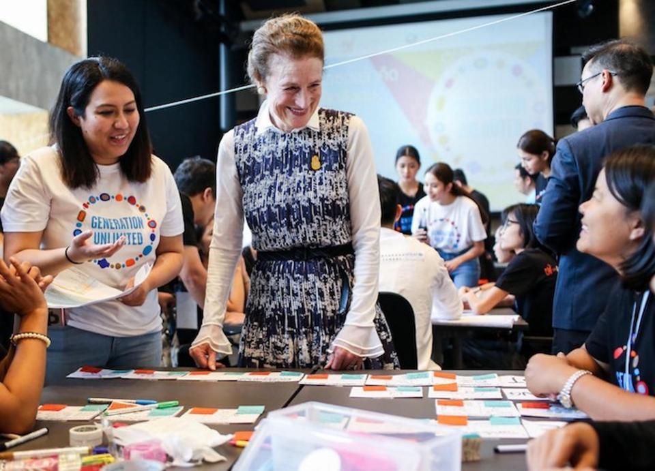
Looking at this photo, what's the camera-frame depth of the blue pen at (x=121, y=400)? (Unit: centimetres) 205.5 centimetres.
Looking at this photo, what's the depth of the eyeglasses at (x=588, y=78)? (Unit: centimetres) 280.5 centimetres.
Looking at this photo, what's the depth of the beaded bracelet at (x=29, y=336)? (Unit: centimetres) 200.3 centimetres.
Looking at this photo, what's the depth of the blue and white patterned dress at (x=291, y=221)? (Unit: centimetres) 237.6 centimetres.
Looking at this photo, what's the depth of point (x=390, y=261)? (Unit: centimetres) 331.6 centimetres.
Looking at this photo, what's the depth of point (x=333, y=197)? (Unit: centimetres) 237.1 centimetres.
